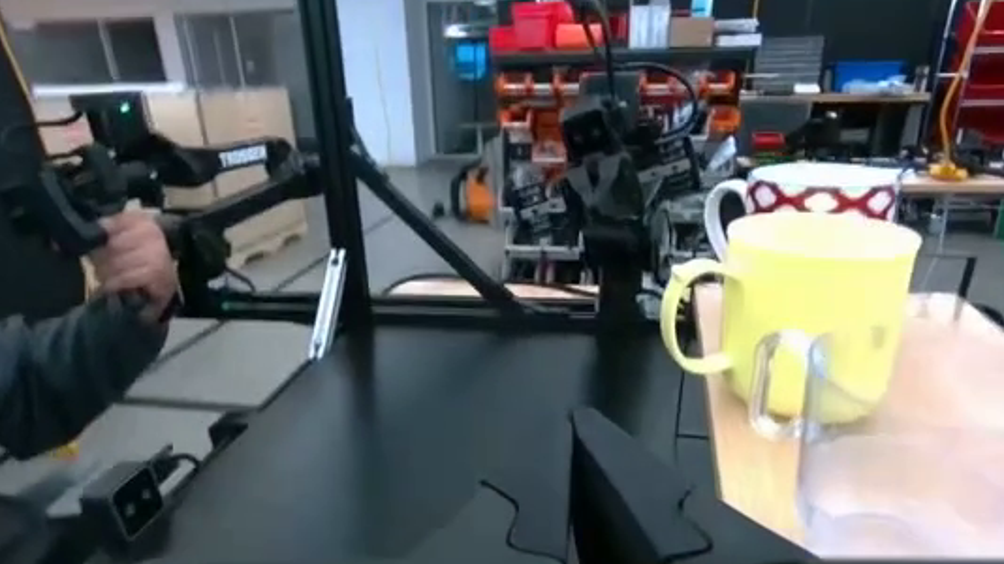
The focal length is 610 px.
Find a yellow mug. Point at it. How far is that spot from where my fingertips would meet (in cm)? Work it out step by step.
Where the fingertips would meet: pixel (567, 428), depth ≈ 10.9 cm
Yellow mug: pixel (815, 269), depth ≈ 26.7 cm
Forward = object depth - fingertip depth = 26.7 - 10.9 = 15.8 cm
Right of the fingertips ≈ 12.5 cm
Down from the fingertips ≈ -4.3 cm
Straight-line distance = sqrt(forward^2 + right^2 + down^2) = sqrt(15.8^2 + 12.5^2 + (-4.3)^2) = 20.6 cm
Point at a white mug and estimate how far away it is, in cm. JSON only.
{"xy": [807, 187], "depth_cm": 33.9}
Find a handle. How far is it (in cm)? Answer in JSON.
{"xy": [694, 269], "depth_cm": 29.6}
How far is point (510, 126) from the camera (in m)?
2.177
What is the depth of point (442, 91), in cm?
454.6
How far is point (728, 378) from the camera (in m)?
0.320
